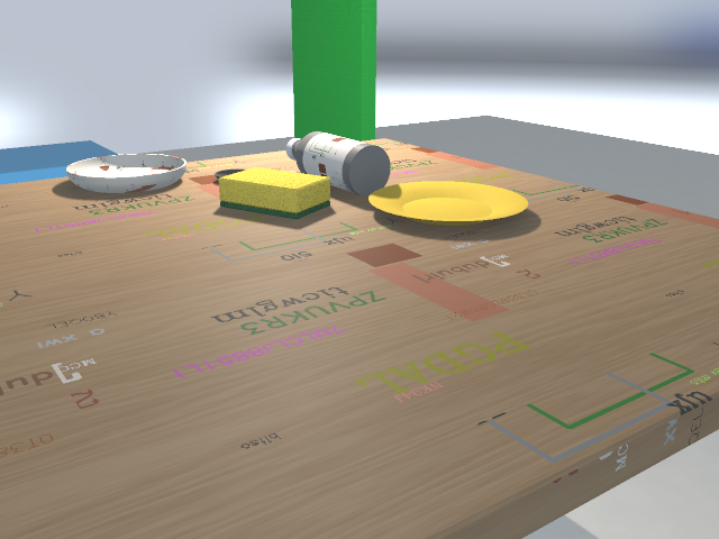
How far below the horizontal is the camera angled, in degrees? 20
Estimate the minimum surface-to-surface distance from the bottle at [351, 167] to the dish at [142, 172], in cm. 13.5
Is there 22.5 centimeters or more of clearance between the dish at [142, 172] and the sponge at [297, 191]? No.
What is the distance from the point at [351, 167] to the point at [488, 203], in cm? 16.5
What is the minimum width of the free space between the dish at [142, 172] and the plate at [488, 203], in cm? 26.1
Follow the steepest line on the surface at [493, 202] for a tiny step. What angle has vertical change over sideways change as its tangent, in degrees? 21
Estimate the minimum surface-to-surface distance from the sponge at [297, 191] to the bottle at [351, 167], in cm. 3.2
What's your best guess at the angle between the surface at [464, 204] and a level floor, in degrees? 1
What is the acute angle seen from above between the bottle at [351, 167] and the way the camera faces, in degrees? 36
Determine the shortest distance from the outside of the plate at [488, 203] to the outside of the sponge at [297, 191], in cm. 4.7
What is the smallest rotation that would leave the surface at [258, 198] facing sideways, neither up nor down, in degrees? 0
